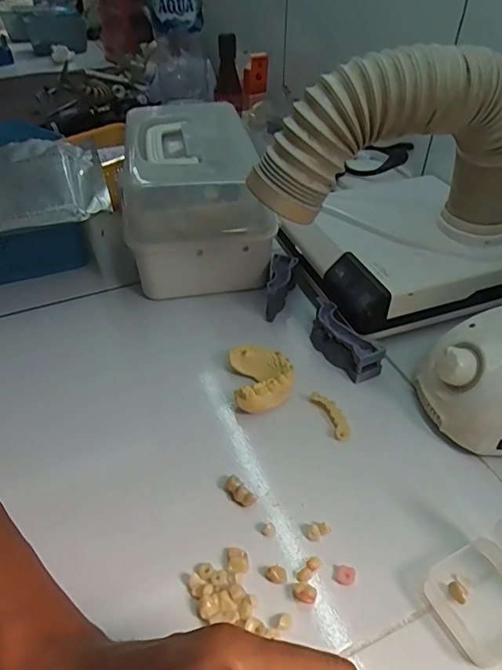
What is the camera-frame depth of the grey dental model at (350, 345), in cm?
44.2
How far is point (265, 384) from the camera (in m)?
0.40
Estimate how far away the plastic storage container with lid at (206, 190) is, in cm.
56.2
